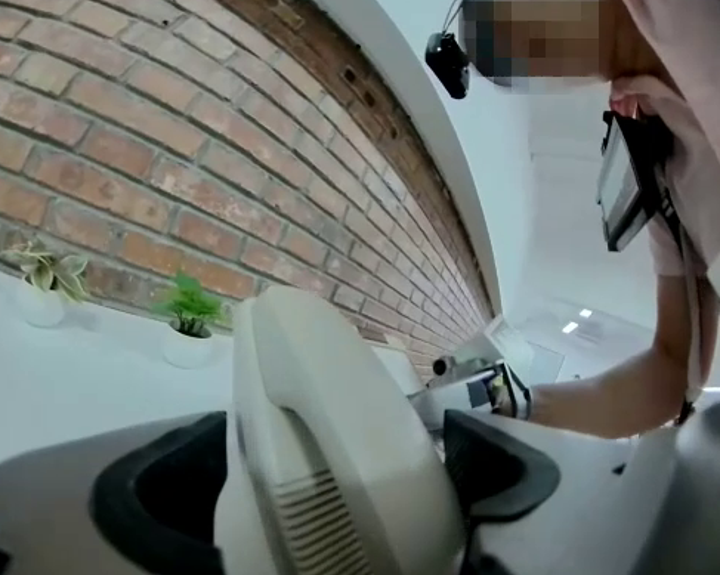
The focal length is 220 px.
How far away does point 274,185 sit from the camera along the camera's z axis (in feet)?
1.188

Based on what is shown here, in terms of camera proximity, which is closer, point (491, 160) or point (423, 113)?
point (423, 113)

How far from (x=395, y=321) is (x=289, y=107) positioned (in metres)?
0.667

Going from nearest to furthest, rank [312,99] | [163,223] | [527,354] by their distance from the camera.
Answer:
[527,354] → [163,223] → [312,99]

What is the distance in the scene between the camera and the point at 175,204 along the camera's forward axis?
10.03 inches

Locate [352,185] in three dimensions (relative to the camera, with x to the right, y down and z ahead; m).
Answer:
(-0.014, -0.233, 0.491)

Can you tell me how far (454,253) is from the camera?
101.4cm

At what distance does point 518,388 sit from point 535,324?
13.929 feet

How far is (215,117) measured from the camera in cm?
26.1

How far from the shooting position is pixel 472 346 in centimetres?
20.5

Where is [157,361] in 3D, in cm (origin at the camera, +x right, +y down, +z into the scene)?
(-22.1, 7.8, 18.0)

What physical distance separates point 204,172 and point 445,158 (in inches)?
25.30

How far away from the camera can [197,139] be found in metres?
0.253

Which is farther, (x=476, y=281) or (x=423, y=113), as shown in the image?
(x=476, y=281)

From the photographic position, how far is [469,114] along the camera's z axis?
0.558 meters

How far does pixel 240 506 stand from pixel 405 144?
0.770m

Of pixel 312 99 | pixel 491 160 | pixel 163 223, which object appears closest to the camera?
pixel 163 223

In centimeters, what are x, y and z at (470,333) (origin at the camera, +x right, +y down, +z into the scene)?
(90.5, 36.0, 171.0)

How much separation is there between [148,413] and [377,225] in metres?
0.576

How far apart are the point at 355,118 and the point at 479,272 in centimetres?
127.0

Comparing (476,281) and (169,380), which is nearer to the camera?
(169,380)

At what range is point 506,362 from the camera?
0.174 metres

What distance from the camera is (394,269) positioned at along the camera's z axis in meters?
0.684
